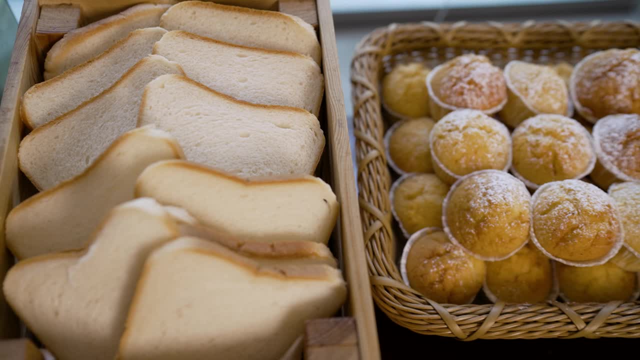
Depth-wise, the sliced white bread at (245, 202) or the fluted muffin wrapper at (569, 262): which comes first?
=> the sliced white bread
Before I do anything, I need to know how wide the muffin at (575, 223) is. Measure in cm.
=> 7.0 cm
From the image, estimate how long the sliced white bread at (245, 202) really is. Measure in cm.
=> 12.0 cm
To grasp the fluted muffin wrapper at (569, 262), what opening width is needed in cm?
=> 6.2 cm
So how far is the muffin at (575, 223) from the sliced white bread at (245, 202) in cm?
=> 22.9 cm
